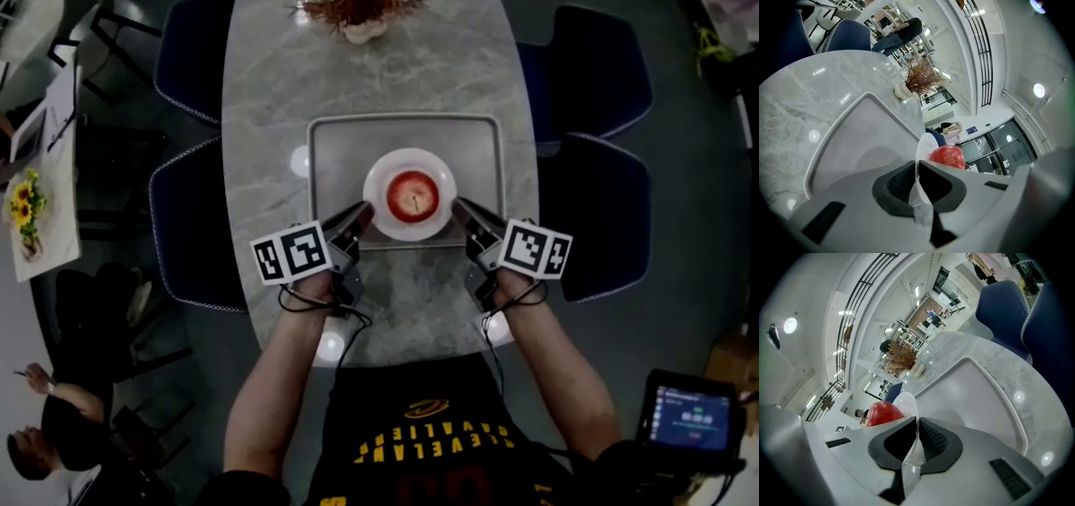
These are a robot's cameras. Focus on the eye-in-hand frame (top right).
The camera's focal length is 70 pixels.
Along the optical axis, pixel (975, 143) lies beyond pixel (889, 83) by 7.8 ft.
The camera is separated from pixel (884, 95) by 1.0 ft.
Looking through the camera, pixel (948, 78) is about 11.8 ft away.
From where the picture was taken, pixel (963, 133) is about 9.8 ft away.
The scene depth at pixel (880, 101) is 0.7 ft.
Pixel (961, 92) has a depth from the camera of 11.1 ft.
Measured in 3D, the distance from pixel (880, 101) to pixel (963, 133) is 11.6 ft.
